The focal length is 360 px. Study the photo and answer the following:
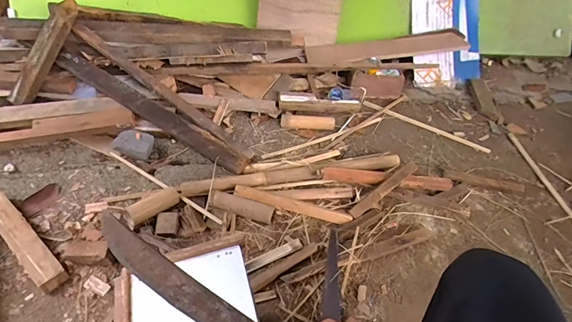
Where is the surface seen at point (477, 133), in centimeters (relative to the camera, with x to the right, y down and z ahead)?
(75.2, -10.6, 140.0)

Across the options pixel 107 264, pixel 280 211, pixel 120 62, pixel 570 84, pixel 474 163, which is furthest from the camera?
pixel 570 84

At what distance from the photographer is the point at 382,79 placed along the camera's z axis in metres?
1.316

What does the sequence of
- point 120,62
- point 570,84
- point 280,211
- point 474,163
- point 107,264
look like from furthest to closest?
point 570,84 > point 474,163 > point 120,62 > point 280,211 > point 107,264

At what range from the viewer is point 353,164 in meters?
1.134

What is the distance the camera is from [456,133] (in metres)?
1.366

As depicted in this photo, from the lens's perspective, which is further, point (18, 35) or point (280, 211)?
point (18, 35)

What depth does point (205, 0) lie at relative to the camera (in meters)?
1.443

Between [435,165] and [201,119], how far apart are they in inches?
31.39

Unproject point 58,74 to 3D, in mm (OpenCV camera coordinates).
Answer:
(-768, -292, 1204)

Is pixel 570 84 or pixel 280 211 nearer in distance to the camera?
pixel 280 211

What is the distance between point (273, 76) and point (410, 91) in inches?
22.45

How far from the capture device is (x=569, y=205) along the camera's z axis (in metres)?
1.226

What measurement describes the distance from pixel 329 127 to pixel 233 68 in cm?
39.2

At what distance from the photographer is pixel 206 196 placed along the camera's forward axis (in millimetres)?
1005

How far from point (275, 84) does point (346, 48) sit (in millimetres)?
310

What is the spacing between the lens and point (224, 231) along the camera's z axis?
3.164 ft

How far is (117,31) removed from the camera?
3.848ft

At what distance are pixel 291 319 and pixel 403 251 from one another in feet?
1.179

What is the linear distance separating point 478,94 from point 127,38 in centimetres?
140.4

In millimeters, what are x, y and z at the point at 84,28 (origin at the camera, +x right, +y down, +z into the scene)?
(-643, -421, 1138)

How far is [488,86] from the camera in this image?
63.87 inches
